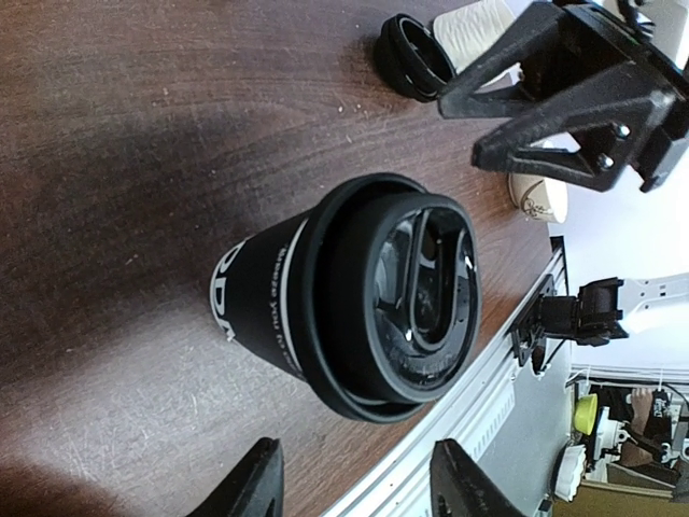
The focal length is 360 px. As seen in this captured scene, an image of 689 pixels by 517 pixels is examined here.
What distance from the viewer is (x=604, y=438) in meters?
1.000

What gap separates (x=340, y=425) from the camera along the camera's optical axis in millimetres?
244

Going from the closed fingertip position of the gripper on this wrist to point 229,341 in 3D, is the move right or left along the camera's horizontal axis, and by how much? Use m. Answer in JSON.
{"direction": "left", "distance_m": 0.071}

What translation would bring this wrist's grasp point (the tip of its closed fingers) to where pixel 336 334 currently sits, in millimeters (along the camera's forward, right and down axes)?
(5, -6, -35)

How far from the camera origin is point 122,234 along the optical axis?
0.153 meters

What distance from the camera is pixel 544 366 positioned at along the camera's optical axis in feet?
1.749

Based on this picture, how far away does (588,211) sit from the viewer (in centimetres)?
59.4

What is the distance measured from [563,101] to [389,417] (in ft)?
0.431

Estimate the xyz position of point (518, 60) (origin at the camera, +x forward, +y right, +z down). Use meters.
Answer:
(0.135, 0.075, -0.095)

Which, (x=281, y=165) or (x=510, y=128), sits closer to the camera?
(x=510, y=128)

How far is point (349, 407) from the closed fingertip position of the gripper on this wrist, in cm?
1.6

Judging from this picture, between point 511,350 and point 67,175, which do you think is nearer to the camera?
point 67,175

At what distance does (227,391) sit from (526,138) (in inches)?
7.61

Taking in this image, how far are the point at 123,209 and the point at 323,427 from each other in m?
0.185

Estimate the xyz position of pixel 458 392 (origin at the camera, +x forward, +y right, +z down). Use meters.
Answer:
(0.352, 0.108, 0.128)

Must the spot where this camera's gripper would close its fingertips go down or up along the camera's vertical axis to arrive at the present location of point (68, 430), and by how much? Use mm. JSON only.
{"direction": "down", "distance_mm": 25}

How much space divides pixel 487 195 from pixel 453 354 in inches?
13.36

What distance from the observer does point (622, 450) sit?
102.8 centimetres

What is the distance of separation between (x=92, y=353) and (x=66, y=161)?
9.4 centimetres

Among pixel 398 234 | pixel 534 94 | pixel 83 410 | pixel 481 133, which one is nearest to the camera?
pixel 398 234

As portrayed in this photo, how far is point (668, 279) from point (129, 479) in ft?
1.828

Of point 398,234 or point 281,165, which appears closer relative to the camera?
point 398,234

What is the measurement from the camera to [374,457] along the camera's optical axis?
0.266 m

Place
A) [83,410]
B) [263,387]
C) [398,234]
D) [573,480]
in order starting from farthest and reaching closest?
[573,480]
[263,387]
[83,410]
[398,234]

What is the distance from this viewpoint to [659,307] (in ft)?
1.091

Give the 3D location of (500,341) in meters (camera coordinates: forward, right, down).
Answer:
(0.425, 0.183, 0.091)

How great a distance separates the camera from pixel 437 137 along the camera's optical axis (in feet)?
1.137
